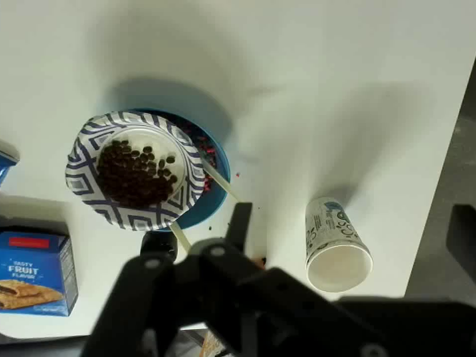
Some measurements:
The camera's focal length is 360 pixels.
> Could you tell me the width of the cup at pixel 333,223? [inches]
Around 3.3 in, I'd say.
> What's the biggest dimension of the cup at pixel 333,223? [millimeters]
Estimated 131 mm.
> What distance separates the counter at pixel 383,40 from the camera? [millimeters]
Somewhere near 448 mm.
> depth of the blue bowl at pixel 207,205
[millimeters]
Depth: 494 mm.
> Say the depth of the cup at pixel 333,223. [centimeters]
It's 50.7 cm away.
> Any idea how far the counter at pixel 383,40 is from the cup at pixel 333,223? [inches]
About 9.7 in.
